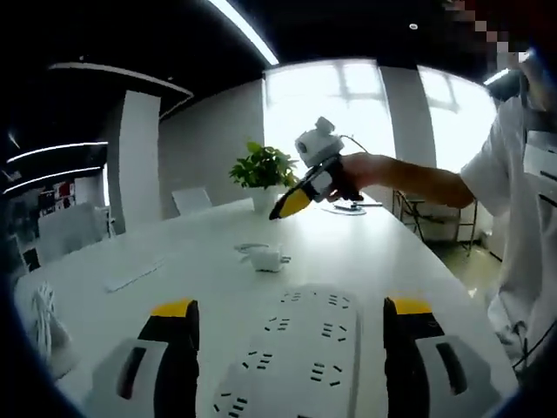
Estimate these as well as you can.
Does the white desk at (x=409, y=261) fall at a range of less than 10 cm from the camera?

no

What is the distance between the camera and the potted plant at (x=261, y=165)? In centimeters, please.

88.5

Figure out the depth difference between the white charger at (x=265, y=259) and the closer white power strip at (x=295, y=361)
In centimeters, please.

20.7

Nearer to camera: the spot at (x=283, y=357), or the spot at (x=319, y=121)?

spot at (x=283, y=357)

